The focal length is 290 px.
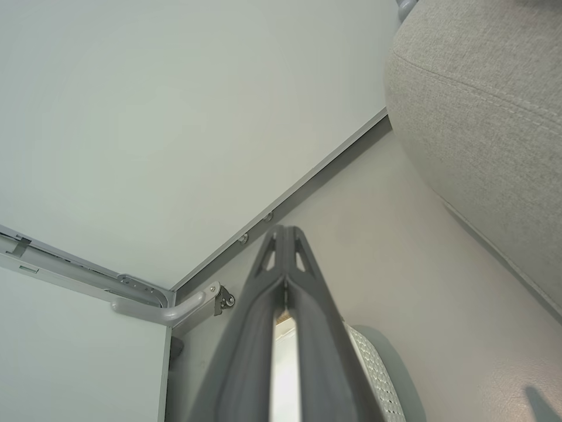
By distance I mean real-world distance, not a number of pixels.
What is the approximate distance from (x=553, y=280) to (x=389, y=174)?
453mm

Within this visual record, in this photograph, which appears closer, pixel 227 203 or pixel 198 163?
pixel 198 163

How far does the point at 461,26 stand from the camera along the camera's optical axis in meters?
0.236

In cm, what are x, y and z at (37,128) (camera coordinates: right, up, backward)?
(-47.2, 16.0, -53.2)

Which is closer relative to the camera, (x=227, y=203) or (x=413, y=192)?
(x=413, y=192)

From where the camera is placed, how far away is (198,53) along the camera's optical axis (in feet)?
1.699

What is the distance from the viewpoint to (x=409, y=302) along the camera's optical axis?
0.487 m

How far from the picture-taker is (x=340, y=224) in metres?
0.680

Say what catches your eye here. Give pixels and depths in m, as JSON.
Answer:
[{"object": "caster", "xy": [225, 300], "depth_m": 0.766}, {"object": "seat", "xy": [516, 116], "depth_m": 0.189}, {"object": "basket", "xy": [376, 369], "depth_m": 0.382}, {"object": "grey floor", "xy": [427, 282], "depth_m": 0.484}]

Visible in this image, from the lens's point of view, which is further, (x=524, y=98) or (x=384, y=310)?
(x=384, y=310)

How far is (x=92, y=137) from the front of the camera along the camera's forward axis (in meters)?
0.569

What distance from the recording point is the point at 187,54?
0.515 metres

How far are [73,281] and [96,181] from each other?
257 mm

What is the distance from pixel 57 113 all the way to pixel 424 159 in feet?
2.082

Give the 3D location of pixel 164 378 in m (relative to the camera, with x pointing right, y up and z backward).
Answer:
(-0.290, -0.419, -0.704)

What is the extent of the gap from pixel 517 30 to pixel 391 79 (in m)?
0.144

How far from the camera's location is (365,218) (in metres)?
0.641

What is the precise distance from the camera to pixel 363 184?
69.2 centimetres
